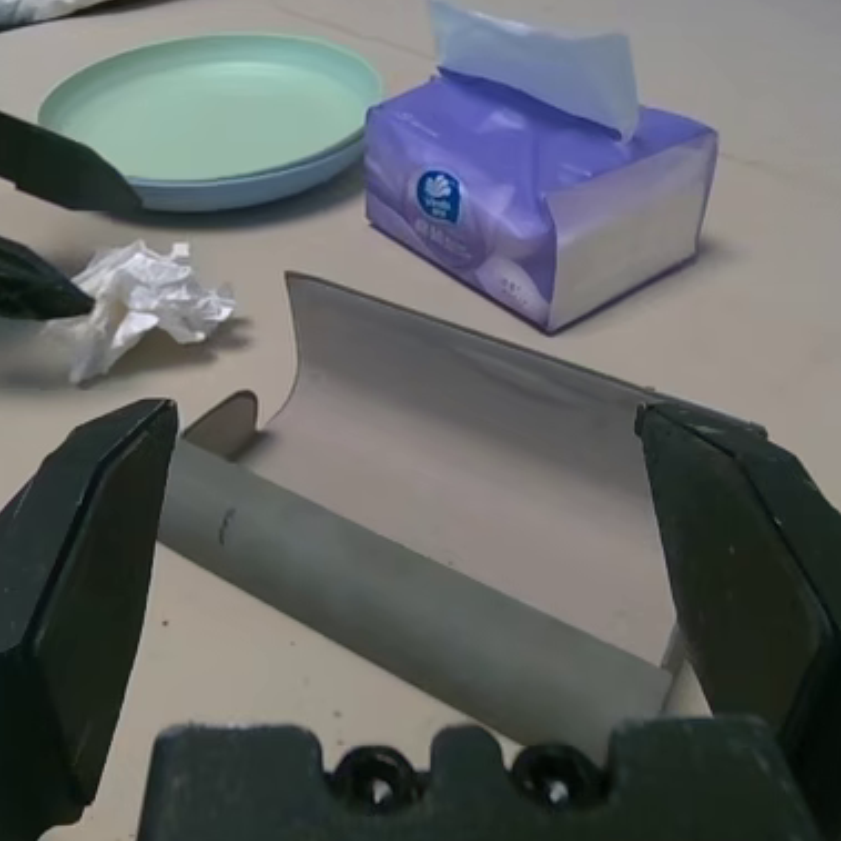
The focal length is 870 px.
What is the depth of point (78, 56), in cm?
62.2
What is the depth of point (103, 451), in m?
0.10
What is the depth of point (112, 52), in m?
0.63
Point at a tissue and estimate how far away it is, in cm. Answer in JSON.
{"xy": [143, 289], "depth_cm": 31.4}
